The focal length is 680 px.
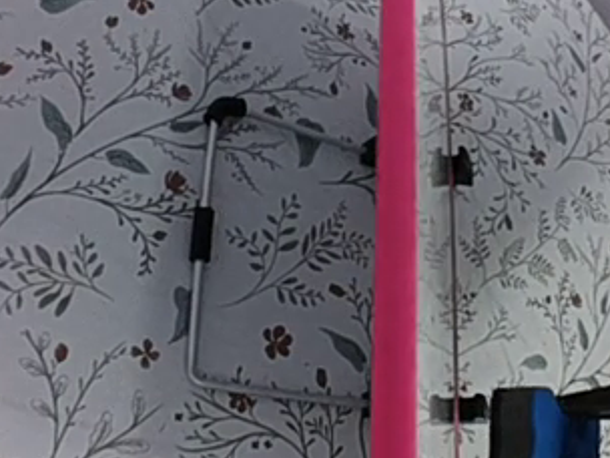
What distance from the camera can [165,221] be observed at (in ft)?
1.07

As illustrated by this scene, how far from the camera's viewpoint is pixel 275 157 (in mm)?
375

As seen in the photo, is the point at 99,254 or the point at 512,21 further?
the point at 512,21

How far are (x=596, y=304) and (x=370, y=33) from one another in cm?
25.9

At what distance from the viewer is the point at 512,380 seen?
15.89 inches

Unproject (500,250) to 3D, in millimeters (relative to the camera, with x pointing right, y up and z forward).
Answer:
(130, -15, 441)

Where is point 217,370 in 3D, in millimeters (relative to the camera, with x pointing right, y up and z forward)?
(-41, -66, 313)

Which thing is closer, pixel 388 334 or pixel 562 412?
pixel 388 334

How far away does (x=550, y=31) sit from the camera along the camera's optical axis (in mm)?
586

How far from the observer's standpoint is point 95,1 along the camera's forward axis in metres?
0.35

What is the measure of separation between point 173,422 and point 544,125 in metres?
0.38

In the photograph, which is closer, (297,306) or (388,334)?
(388,334)

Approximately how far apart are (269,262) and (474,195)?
0.553 feet

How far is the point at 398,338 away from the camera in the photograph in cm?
9.3

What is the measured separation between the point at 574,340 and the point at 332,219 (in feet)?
0.67

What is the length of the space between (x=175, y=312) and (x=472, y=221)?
0.702 ft

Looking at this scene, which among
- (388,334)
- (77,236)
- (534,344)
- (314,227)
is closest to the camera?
(388,334)

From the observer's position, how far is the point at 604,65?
0.62 metres

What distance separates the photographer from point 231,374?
12.45 inches

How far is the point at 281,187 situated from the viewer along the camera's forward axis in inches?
14.52

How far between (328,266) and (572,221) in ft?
0.76

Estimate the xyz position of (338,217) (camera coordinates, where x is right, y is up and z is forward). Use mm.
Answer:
(19, 6, 382)

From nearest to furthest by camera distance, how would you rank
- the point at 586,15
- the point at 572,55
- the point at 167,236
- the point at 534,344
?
the point at 167,236 → the point at 534,344 → the point at 572,55 → the point at 586,15
